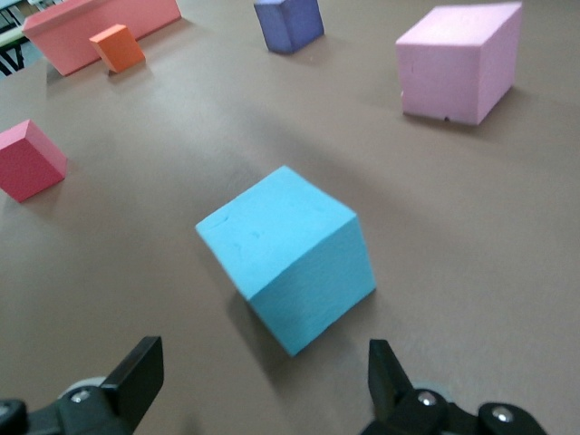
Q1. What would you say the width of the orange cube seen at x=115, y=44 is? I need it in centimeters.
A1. 7.3 centimeters

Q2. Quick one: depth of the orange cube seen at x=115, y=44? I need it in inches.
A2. 26.2 inches

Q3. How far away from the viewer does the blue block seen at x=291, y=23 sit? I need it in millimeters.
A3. 455 millimeters

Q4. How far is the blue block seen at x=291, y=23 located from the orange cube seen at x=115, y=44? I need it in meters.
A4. 0.406 meters

